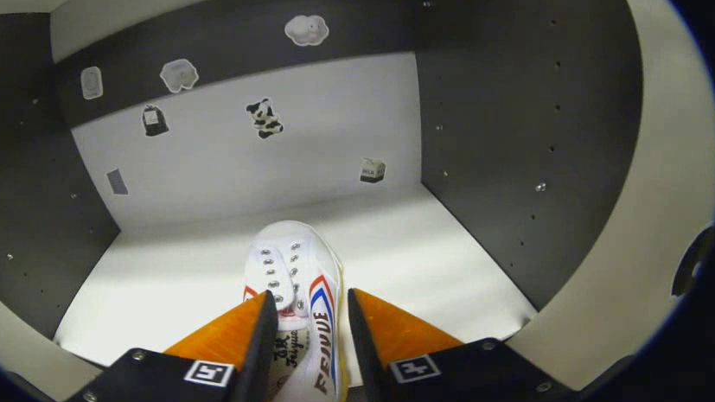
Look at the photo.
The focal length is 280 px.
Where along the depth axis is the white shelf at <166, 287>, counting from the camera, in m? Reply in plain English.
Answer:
Measured from the camera, the white shelf at <166, 287> is 0.244 meters away.
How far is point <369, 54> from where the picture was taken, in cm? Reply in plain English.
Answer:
The distance from the camera to point <369, 54> is 27.7 centimeters.
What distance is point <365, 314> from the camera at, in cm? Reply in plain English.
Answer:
The camera sees point <365, 314> at a depth of 12.5 centimeters.
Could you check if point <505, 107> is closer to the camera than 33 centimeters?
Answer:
yes
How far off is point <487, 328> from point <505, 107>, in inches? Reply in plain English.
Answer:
distance from point <505, 107> to point <487, 328> is roughly 7.9 inches
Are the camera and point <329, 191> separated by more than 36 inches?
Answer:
no
